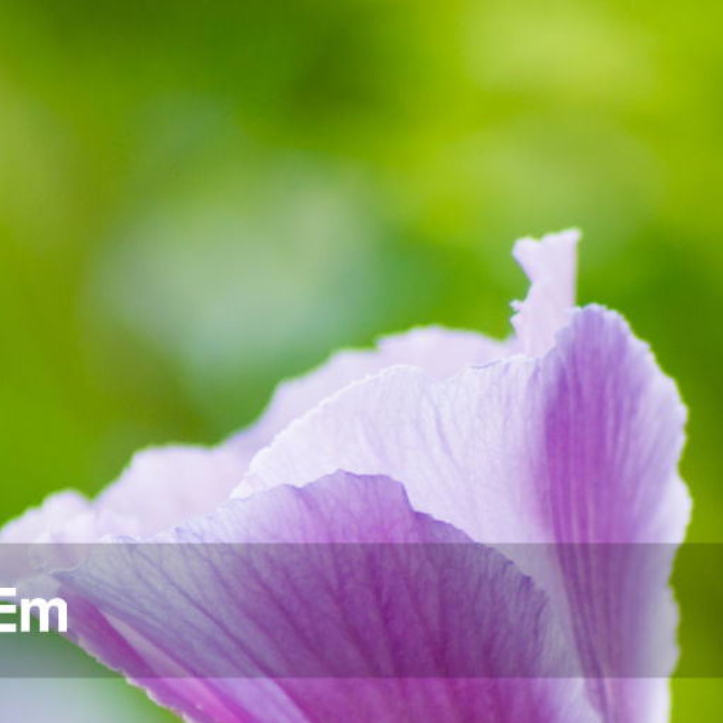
1. Depth estimate for the flower petal @ x=542, y=503, please. I need it in millimetres.
205 mm.
2. I'd like the distance from the camera to the purple flower @ x=433, y=594. I need it in millimetres.
197 mm.
